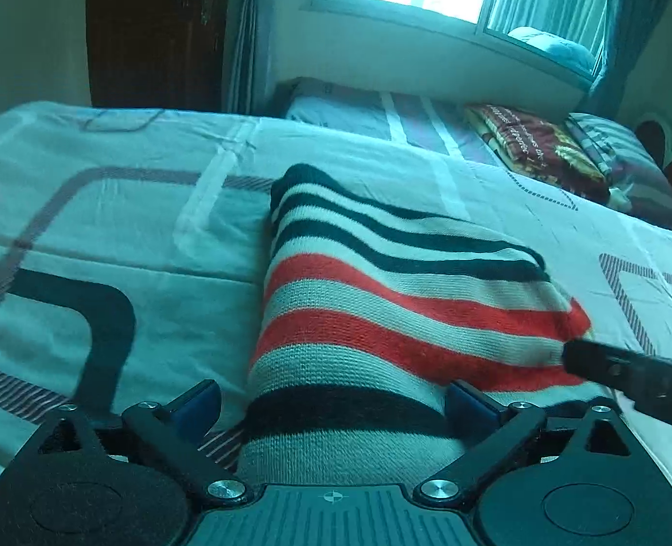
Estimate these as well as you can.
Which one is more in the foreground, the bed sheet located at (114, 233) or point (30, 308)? Point (30, 308)
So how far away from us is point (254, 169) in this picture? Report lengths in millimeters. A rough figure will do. 328 millimeters
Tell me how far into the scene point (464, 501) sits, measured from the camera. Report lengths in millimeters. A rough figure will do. 58 millimeters
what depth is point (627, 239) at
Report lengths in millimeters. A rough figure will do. 394 millimeters
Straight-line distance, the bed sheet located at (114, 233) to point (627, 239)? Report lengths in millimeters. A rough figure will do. 606 millimeters
